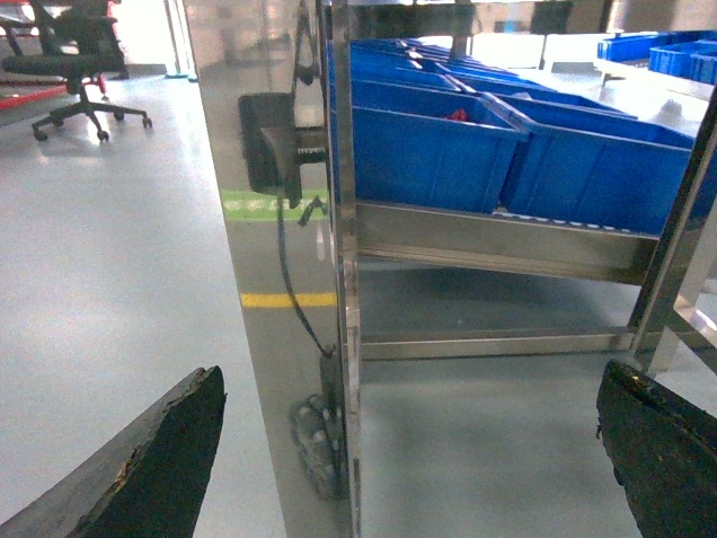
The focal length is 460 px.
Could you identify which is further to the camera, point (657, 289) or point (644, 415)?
point (657, 289)

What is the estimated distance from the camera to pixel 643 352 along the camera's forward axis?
2.811 ft

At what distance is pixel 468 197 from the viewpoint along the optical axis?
0.850 meters

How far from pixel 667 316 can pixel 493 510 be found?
460 millimetres

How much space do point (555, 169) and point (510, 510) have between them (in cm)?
58.9

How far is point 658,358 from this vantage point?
822mm

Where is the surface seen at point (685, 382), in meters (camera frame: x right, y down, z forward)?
(0.664, 0.232, 0.887)

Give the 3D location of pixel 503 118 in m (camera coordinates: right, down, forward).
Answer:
(0.284, -0.295, 0.882)

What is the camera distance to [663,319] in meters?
0.794

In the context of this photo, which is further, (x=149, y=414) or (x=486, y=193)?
(x=486, y=193)

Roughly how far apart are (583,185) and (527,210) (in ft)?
0.368

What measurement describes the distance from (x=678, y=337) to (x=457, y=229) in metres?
0.451

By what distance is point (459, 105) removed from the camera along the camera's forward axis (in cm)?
107.8

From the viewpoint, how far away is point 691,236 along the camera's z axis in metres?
0.724

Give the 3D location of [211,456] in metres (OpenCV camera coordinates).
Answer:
(-0.032, 0.040, 0.096)

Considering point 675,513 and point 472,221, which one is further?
point 472,221

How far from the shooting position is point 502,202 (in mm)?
896

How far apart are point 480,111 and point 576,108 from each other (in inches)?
10.89

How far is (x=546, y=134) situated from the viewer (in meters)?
0.790

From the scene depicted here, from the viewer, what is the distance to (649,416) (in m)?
0.081

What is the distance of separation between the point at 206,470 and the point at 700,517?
0.090m
